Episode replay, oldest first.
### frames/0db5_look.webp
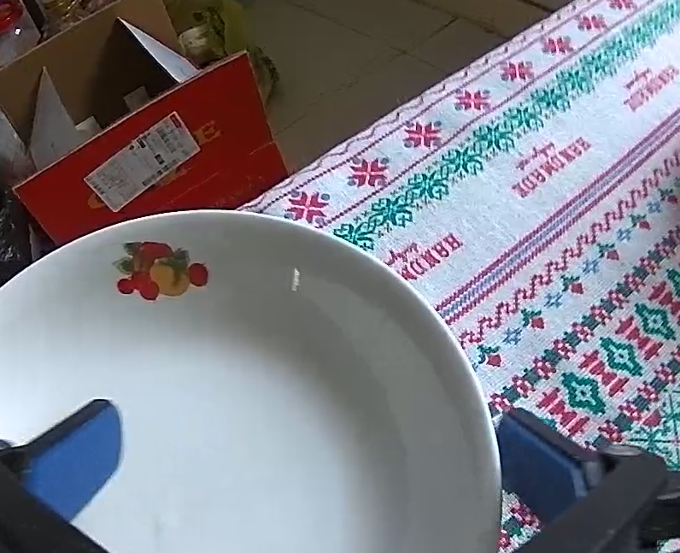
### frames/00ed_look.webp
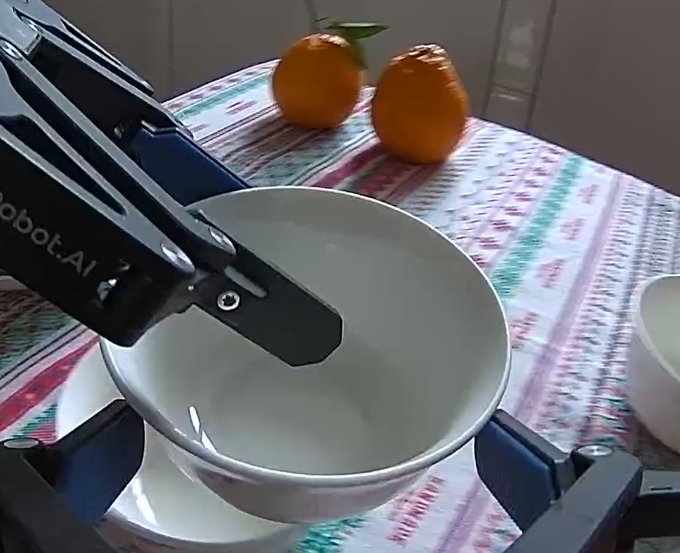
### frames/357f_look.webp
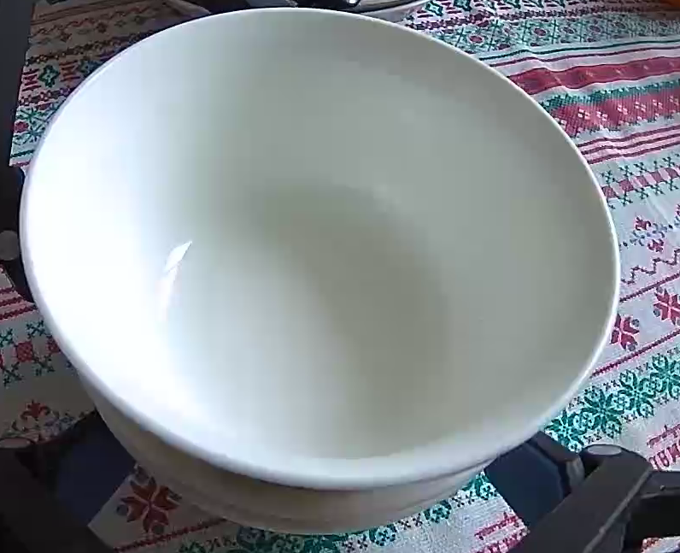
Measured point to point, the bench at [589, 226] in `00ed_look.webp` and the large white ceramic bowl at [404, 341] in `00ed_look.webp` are 34.1 centimetres apart.
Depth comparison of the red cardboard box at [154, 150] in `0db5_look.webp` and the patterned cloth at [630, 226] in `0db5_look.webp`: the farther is the red cardboard box.
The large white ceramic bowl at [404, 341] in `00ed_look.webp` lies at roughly 17.9 centimetres from the camera.
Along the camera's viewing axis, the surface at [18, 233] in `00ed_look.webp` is 9.1 centimetres out.
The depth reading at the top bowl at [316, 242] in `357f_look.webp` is 14.8 centimetres.
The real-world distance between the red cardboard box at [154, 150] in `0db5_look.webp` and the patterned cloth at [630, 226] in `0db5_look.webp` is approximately 59.8 centimetres.
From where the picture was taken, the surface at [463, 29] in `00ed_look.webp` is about 107.9 centimetres away.
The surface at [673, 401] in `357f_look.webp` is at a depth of 20.6 centimetres.
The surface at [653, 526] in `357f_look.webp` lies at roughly 9.0 centimetres from the camera.
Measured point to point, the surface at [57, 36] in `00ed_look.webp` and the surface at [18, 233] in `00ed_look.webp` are 10.5 centimetres apart.
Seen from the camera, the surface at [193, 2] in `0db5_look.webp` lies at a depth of 107.1 centimetres.
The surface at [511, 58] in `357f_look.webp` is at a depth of 29.8 centimetres.
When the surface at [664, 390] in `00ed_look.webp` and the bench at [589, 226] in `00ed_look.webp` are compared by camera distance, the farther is the bench at [589, 226] in `00ed_look.webp`.
